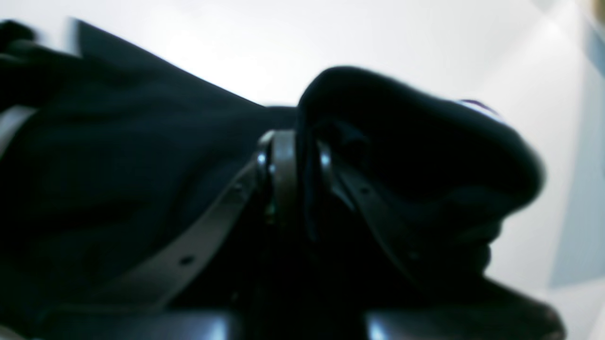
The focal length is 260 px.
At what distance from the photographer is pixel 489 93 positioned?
30.2cm

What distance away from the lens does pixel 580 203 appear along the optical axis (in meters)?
0.305

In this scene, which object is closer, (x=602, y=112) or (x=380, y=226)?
(x=380, y=226)

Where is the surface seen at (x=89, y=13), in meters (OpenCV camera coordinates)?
(-0.173, -0.127, 0.207)

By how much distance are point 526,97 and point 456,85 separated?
10.6 centimetres

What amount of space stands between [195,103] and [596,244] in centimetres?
46.2

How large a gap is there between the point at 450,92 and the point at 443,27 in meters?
0.084

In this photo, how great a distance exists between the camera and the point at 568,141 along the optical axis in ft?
1.051

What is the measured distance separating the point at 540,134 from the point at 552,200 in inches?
3.17

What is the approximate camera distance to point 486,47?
316mm

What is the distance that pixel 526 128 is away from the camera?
12.05 inches

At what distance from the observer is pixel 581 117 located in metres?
0.336

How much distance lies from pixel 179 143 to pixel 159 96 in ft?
0.128

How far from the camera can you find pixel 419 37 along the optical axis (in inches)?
11.49

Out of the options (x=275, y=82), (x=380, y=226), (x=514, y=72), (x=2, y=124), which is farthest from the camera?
(x=514, y=72)

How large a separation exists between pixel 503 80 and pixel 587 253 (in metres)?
0.224

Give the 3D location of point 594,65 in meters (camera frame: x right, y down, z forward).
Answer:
(0.423, -0.153, 0.366)

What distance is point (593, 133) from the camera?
335 millimetres

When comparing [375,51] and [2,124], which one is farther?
[375,51]

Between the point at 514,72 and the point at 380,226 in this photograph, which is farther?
the point at 514,72

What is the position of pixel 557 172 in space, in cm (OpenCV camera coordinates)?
(30.3, 0.2, 30.5)

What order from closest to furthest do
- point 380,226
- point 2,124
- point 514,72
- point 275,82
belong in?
point 380,226 < point 2,124 < point 275,82 < point 514,72

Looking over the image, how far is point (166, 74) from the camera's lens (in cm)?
19.5
